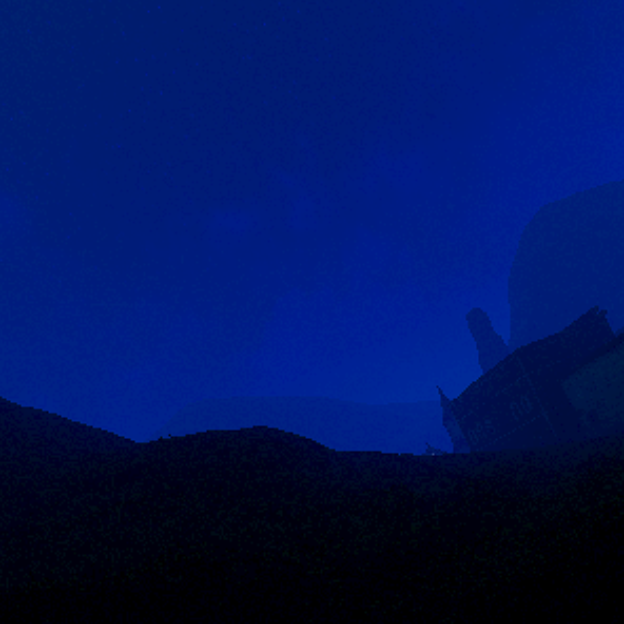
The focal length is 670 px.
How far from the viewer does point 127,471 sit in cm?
3041

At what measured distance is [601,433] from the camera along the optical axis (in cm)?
5546

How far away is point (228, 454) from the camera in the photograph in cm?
3081

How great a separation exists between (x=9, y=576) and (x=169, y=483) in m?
6.91

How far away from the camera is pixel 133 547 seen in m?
22.8

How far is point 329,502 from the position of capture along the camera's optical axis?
2535 centimetres

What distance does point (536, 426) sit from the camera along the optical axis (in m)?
60.7

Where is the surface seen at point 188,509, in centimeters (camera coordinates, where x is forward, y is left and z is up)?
(2526, 444, -725)

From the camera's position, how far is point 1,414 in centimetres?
4306

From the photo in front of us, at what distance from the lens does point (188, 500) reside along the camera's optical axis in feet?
85.2

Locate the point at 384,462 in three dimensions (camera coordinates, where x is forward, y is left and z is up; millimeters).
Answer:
(40621, -4395, -9190)

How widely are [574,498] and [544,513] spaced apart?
4.84 ft

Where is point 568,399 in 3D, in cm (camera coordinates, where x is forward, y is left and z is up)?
(6028, -2403, -794)

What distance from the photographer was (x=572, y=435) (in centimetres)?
5876
